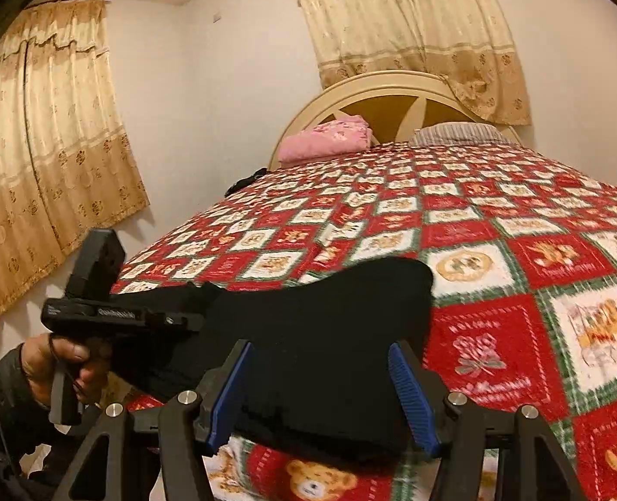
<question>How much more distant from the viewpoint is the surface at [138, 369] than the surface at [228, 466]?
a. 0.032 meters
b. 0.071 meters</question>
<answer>b</answer>
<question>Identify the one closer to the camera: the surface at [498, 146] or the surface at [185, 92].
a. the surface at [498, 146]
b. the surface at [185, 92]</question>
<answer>a</answer>
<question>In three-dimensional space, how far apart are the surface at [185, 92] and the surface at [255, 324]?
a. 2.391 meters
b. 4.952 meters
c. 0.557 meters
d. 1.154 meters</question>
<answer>a</answer>
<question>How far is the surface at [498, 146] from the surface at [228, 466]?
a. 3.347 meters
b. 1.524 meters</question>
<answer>b</answer>
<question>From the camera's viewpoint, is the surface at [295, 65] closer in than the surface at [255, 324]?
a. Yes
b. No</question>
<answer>b</answer>
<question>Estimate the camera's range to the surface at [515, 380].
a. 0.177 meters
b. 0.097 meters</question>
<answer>b</answer>
